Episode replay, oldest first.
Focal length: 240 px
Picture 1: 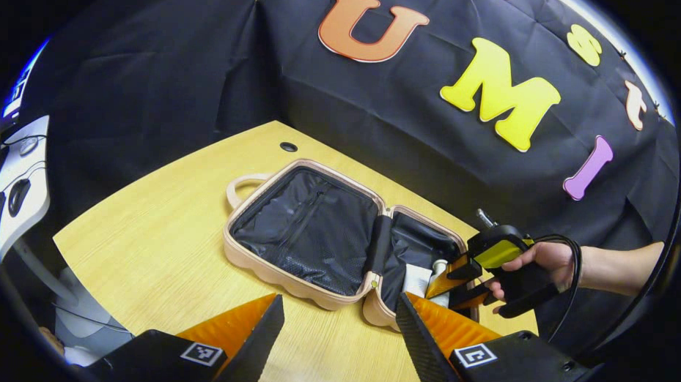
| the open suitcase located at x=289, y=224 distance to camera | 33.1cm |
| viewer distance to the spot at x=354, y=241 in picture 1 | 36.2cm |
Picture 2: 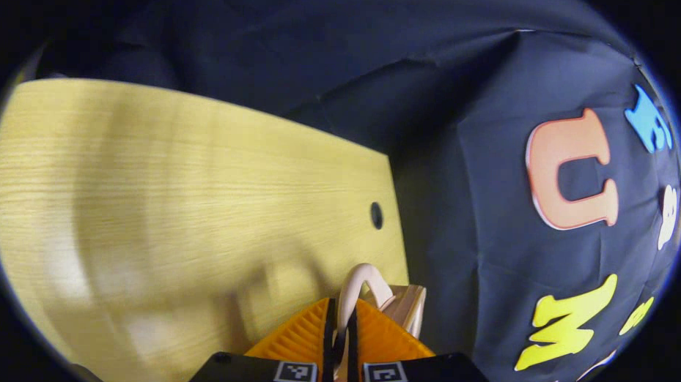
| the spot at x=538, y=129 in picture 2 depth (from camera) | 33.1cm |
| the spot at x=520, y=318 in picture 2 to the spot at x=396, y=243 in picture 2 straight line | 37.6cm |
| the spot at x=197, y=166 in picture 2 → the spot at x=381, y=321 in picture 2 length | 14.8cm |
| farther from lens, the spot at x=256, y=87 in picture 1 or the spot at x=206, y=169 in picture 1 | the spot at x=256, y=87 in picture 1 |
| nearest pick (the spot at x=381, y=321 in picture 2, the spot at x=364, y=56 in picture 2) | the spot at x=381, y=321 in picture 2 |
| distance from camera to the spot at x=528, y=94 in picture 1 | 45.9cm |
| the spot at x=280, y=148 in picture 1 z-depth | 59.4cm |
